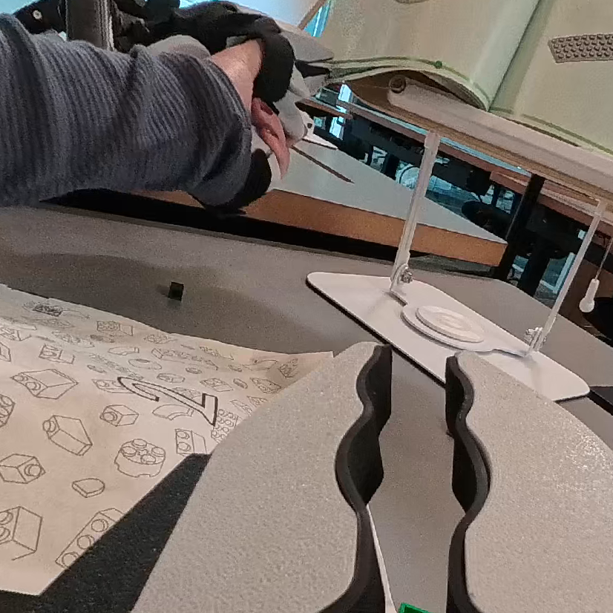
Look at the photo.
- Estimate the camera's range to the torn white paper bag at pixel (12, 436). Give it in centimetres.
= 19.8
- Estimate the camera's range to the surface at (144, 442). Give it in centimetres.
= 21.3
- Estimate the camera's range to the surface at (548, 211). Give it in centimetres.
= 207.7
- Estimate the camera's range to the surface at (224, 44). Give it in centimetres.
= 42.5
- Estimate the camera's range to the surface at (605, 525). Give it in centimetres.
= 7.2
